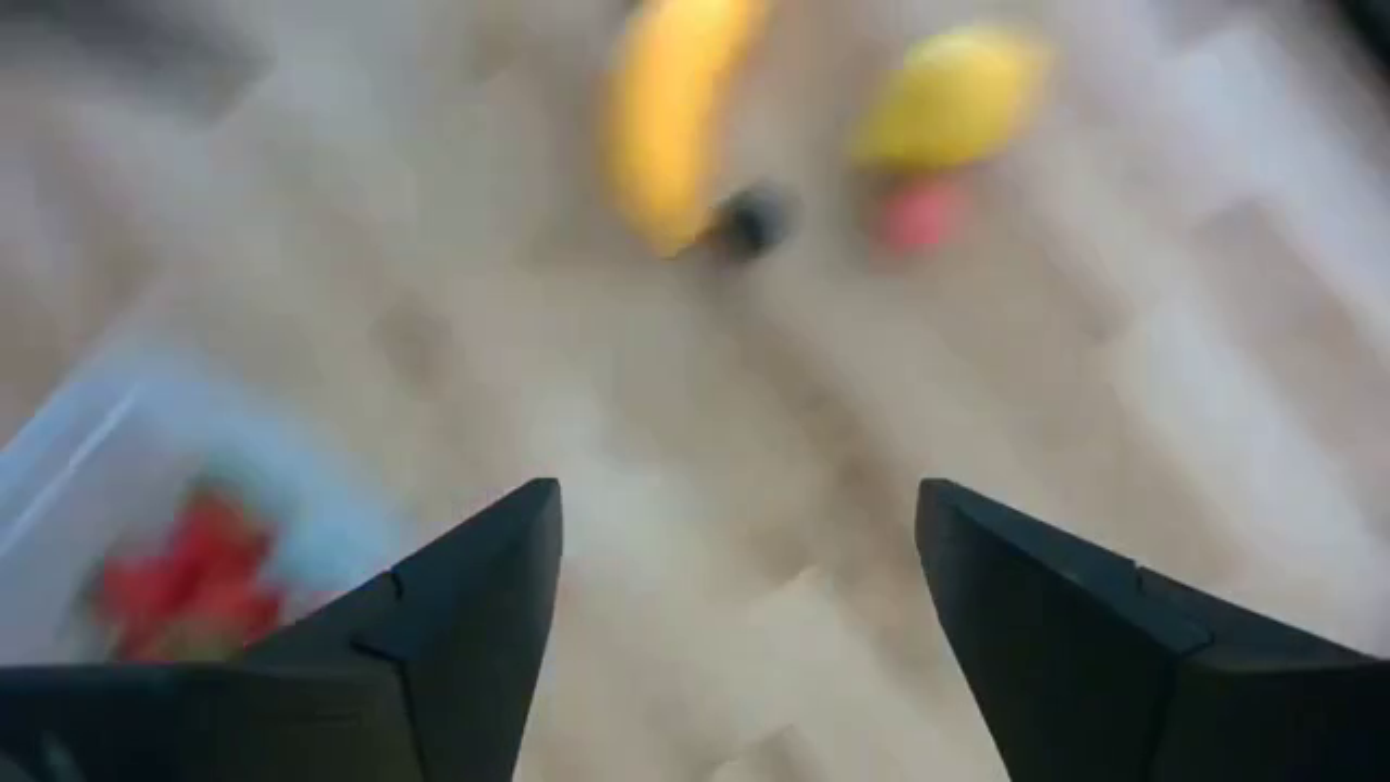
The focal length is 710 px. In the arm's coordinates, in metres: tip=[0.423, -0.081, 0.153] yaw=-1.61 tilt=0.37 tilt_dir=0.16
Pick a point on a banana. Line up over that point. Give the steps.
Banana: pixel (687, 35)
Going straight down, the gripper lands at: (753, 438)
Offset right in the image ≈ -0.022 m
Offset up in the image ≈ 0.135 m
Image right, in the arm's axes = (cos(yaw), sin(yaw)) = (cos(-1.61), sin(-1.61)) = (-0.039, -0.999)
Image up, in the arm's axes = (-sin(yaw), cos(yaw)) = (0.999, -0.039)
Move = offset right × image right + offset up × image up = -0.022 × (-0.039, -0.999) + 0.135 × (0.999, -0.039) = (0.136, 0.017) m
Target = tip + move = (0.423, -0.081) + (0.136, 0.017) = (0.559, -0.064) m
Distance to move = √(0.136² + 0.017²) = 0.137 m
Lined up already (within 0.02 m)? 0.137 ≥ 0.02, so no
